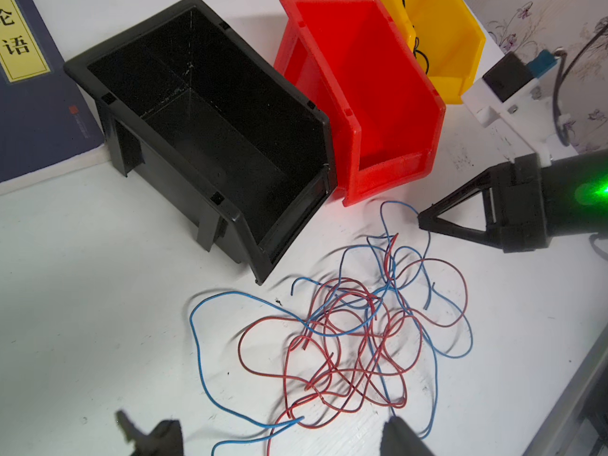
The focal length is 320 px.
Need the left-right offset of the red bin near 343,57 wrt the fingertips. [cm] Right by 7.1 cm
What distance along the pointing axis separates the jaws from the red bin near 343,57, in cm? 36.6 cm
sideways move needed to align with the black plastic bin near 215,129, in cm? Left by 6.5 cm
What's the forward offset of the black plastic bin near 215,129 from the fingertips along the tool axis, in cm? 25.7 cm
